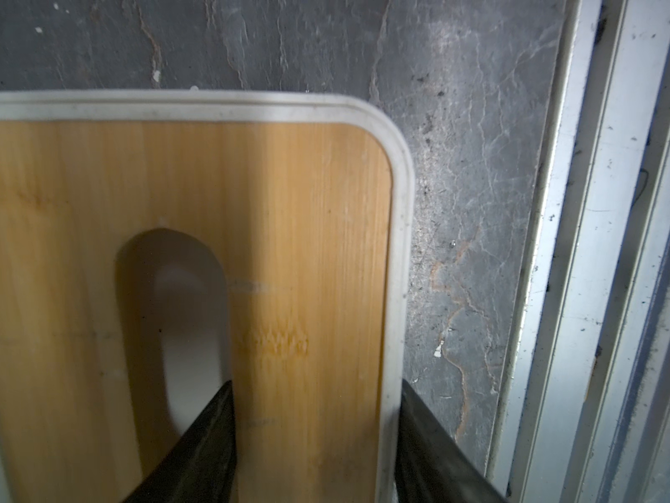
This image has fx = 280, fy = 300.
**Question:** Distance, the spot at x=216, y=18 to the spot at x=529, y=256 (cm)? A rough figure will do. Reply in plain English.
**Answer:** The distance of the spot at x=216, y=18 from the spot at x=529, y=256 is about 17 centimeters.

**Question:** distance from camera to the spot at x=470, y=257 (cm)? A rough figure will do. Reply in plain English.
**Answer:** The camera is separated from the spot at x=470, y=257 by 14 centimeters.

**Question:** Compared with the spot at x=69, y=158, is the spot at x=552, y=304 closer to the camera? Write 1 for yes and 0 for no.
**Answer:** 0

